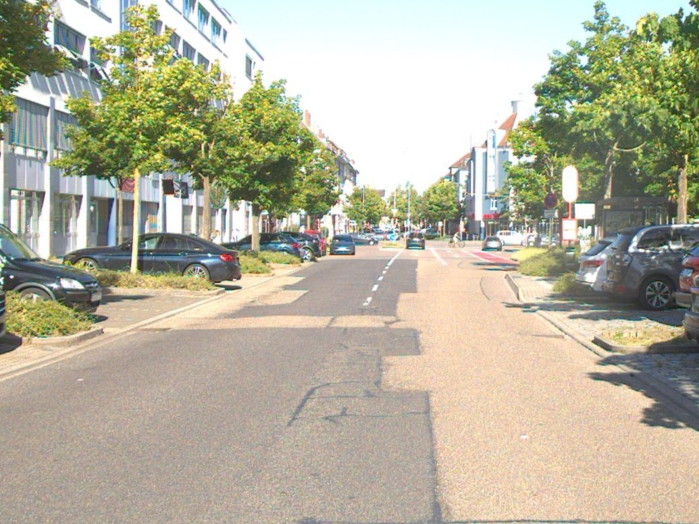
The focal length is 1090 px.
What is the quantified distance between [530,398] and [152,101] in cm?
1942

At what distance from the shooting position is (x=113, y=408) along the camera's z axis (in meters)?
9.57

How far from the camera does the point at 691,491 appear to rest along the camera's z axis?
6.58m

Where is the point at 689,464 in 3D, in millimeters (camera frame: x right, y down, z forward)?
(2294, 1306, 7237)

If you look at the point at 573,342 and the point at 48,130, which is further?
the point at 48,130

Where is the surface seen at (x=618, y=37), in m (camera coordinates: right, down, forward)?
(9.03, -7.18, 35.81)

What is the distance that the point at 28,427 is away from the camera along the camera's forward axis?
8.69 meters

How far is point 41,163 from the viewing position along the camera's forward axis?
47268 millimetres

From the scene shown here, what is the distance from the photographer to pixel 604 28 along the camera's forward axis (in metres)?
37.8

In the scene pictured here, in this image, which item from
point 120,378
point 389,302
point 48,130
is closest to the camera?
point 120,378

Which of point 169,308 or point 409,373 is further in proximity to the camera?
point 169,308

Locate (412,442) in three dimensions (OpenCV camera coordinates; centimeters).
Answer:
(47, 126, 802)

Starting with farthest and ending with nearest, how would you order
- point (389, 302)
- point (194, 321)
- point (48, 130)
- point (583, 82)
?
point (48, 130)
point (583, 82)
point (389, 302)
point (194, 321)

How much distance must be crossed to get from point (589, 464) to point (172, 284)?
68.6 ft

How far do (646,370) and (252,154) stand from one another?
91.1 feet

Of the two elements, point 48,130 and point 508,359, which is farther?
point 48,130

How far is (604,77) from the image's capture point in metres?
35.6

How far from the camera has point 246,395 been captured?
10.2 m

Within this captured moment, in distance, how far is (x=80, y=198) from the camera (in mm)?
53446

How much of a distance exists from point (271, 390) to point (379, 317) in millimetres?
8934

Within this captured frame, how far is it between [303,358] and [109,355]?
2564mm

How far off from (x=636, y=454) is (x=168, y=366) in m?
6.34

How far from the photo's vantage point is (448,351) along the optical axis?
13.8m
